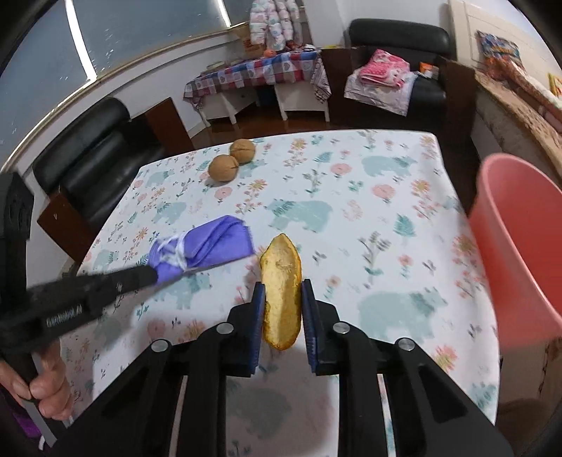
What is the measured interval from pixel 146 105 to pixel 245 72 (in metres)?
0.864

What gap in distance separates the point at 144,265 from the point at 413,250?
0.218 m

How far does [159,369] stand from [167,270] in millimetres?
125

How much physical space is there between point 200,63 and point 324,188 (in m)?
2.234

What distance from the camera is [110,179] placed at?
0.868 meters

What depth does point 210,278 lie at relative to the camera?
179 millimetres

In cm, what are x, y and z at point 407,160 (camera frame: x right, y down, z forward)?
(14.9, -8.5, 21.6)

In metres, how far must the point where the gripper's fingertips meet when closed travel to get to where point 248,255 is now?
0.064

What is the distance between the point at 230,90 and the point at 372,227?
191.4 centimetres

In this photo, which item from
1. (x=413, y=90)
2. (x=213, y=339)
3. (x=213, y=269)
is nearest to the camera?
(x=213, y=339)

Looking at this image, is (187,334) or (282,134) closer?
(187,334)

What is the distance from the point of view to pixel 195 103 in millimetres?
1665

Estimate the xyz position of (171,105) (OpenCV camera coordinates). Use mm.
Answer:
(-565, -642, 859)

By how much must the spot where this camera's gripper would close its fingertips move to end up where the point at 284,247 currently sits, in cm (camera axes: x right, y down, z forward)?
(0.0, -2.7, 1.0)

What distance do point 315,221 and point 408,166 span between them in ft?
0.437

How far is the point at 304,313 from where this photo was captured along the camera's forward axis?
9.6cm

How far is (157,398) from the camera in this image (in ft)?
0.136

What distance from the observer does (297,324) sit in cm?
10.5

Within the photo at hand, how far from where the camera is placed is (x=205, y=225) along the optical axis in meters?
0.179

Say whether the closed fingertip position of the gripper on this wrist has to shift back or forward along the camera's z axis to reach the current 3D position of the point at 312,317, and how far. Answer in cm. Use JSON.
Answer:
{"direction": "back", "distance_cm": 4.2}

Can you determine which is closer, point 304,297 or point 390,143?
point 304,297

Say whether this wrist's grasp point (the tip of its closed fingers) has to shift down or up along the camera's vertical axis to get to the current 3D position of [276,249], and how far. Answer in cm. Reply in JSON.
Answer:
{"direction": "up", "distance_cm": 2.5}

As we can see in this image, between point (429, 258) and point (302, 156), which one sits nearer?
point (429, 258)

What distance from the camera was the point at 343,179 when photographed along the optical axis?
22.0 centimetres

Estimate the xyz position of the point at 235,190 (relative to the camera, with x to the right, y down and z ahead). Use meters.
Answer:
(-0.055, -0.049, 0.249)

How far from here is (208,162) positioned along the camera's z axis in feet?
1.010

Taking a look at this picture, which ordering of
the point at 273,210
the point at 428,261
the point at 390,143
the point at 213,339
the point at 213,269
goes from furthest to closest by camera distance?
the point at 390,143 → the point at 273,210 → the point at 213,269 → the point at 428,261 → the point at 213,339
